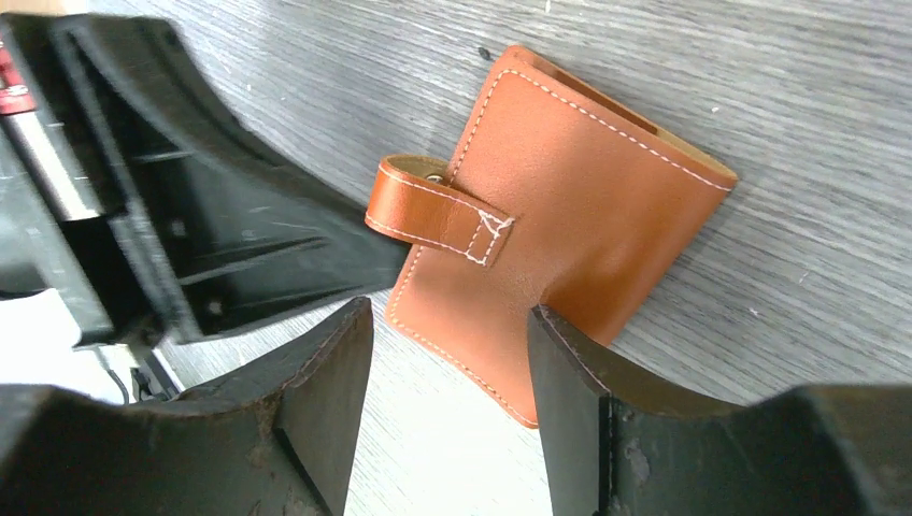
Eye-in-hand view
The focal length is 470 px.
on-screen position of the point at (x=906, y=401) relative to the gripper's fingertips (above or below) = below
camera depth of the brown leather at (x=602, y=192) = 12.1 centimetres
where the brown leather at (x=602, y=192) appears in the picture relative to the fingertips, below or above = above
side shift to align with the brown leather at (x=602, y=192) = 4.1 centimetres right
